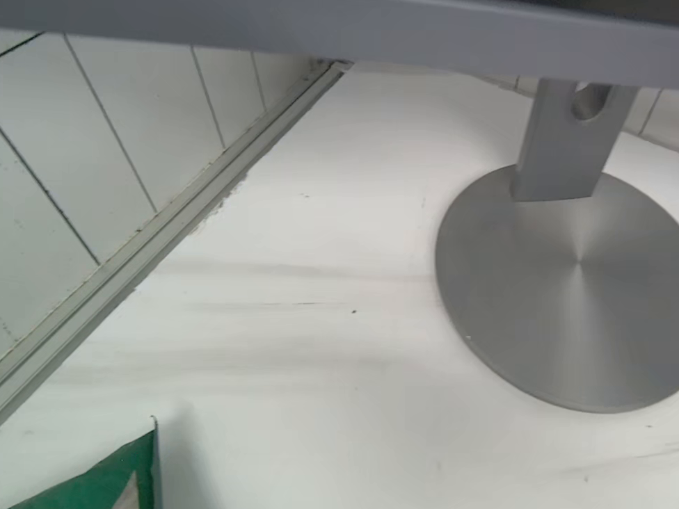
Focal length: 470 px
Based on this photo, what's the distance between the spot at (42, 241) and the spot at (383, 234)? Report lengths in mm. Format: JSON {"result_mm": 205}
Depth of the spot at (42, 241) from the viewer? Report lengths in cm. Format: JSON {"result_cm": 34.1}
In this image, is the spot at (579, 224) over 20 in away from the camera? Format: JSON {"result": false}
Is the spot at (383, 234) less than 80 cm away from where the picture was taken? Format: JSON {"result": true}
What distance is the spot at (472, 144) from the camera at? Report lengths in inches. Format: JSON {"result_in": 15.0}
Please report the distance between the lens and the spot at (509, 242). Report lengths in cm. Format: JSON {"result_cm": 30.6}
